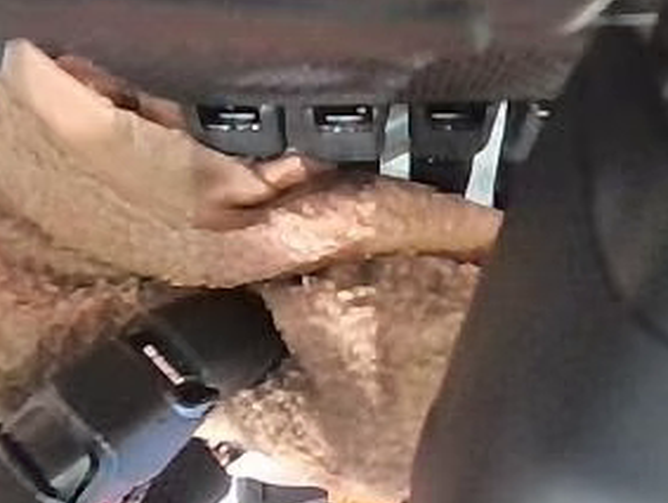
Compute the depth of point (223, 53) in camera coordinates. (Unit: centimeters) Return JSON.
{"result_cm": 7.0}
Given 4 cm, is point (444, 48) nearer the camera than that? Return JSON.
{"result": false}
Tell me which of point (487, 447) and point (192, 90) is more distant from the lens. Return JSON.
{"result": "point (192, 90)"}
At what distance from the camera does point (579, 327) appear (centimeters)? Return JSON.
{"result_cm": 5.9}
